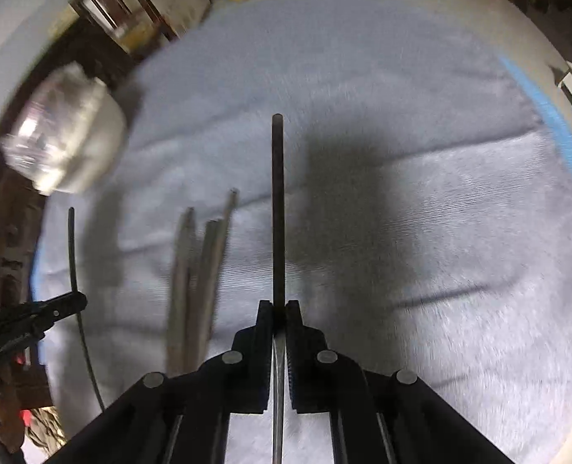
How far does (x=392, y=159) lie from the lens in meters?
0.18

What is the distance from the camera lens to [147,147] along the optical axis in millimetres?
267

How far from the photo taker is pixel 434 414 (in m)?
0.05

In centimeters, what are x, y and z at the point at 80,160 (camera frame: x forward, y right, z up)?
(23.4, -25.7, 9.4)

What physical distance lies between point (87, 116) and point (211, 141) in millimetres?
177

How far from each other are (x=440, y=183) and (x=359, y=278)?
0.10 metres

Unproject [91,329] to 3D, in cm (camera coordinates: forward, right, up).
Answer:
(22.8, -23.6, -11.7)

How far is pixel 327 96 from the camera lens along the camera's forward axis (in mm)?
213

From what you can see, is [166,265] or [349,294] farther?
[166,265]

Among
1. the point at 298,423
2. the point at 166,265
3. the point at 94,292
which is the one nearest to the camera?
the point at 298,423

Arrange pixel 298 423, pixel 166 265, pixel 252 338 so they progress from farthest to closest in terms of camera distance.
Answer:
1. pixel 166 265
2. pixel 298 423
3. pixel 252 338

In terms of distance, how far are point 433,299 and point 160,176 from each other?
275 millimetres

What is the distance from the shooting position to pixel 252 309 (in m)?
0.18

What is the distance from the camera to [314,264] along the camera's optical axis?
0.18 m

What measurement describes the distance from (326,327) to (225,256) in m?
0.10

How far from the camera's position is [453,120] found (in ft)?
0.57

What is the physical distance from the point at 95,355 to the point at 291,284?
25.9cm

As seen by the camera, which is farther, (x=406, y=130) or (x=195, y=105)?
(x=195, y=105)

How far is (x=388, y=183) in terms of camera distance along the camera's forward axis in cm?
17.8

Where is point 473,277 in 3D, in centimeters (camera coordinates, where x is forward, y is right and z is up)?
(14.3, 13.3, -3.0)

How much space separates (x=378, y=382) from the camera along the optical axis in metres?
0.07

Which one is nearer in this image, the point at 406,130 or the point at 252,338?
the point at 252,338

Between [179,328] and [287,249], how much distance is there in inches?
4.54
